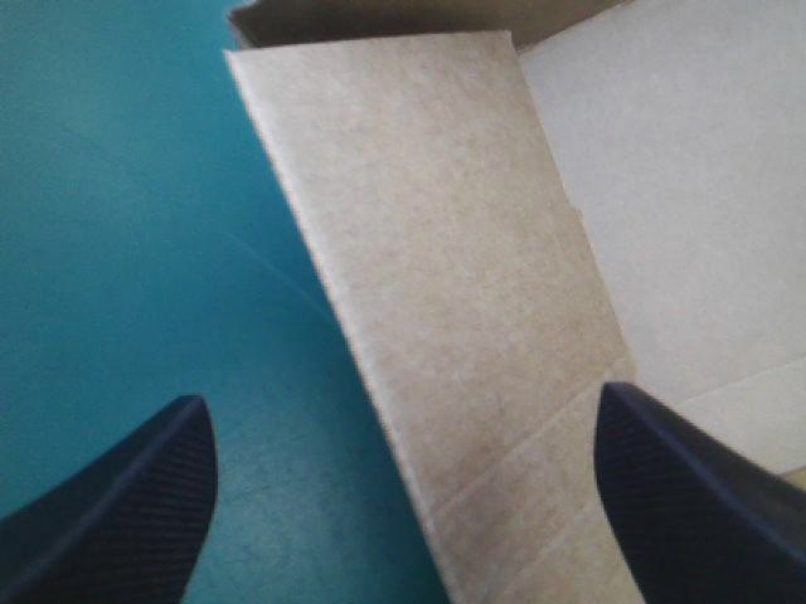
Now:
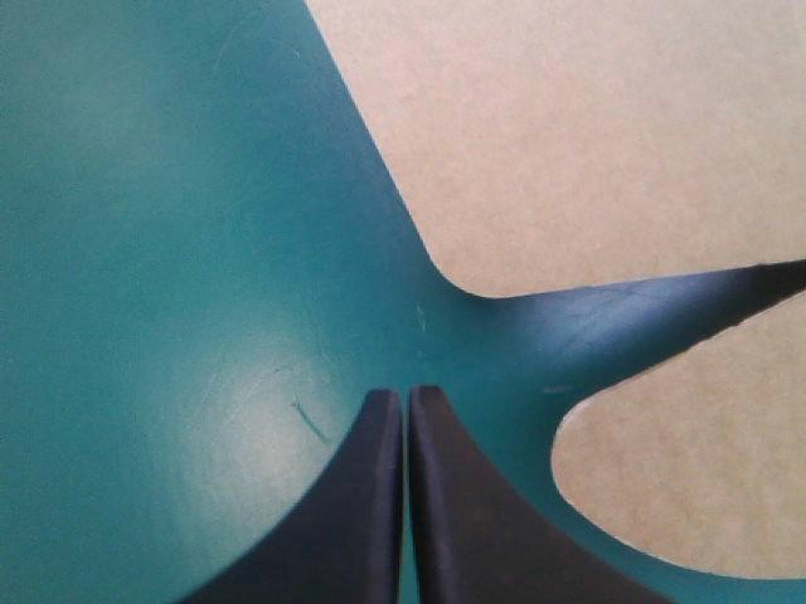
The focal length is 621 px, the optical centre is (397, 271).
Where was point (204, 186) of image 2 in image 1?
out of view
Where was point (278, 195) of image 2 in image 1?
out of view
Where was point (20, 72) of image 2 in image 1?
out of view
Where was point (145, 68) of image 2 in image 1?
out of view
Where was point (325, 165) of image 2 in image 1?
out of view
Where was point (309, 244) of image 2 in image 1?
out of view
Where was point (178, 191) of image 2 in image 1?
out of view
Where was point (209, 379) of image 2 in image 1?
out of view
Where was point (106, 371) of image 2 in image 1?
out of view
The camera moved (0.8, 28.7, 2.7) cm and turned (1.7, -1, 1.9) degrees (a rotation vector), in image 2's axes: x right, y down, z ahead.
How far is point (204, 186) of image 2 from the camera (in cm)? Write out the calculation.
Same point in image 1: out of view, so can't triangulate
Estimated depth ≈ 22.5 cm
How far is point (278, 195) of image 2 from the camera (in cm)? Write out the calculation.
Same point in image 1: out of view, so can't triangulate
Estimated depth ≈ 22.1 cm
